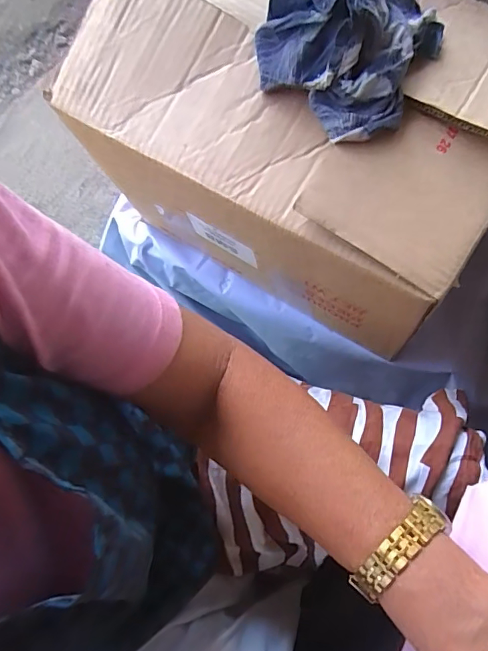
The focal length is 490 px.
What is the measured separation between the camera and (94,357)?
23.3 centimetres

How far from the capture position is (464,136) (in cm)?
37.0

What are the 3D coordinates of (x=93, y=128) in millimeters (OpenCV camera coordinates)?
(-118, -161, 442)

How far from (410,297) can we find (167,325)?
0.195 metres

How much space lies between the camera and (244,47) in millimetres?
418

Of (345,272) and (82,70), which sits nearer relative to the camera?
(345,272)

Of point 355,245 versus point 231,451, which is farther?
point 355,245

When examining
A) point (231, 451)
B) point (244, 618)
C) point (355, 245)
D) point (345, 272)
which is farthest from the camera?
point (244, 618)

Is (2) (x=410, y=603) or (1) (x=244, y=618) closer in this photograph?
(2) (x=410, y=603)

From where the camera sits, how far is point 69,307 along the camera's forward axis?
8.62 inches

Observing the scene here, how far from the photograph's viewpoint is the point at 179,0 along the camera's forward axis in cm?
42.8

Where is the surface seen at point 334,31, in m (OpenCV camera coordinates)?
(0.070, -0.211, 0.359)

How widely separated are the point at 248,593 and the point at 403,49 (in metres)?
0.489

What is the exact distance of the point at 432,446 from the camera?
1.167ft

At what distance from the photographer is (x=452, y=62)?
389 mm

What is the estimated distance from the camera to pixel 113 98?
1.441 ft

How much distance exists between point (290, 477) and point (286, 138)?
0.274 meters

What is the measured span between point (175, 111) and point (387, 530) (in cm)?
36.3

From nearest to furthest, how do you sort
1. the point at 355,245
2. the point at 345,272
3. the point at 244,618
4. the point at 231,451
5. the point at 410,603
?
the point at 410,603
the point at 231,451
the point at 355,245
the point at 345,272
the point at 244,618

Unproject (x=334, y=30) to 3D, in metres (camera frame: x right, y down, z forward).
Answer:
(0.070, -0.212, 0.359)

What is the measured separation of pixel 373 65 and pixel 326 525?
32.6 centimetres

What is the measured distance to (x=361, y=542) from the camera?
221 millimetres
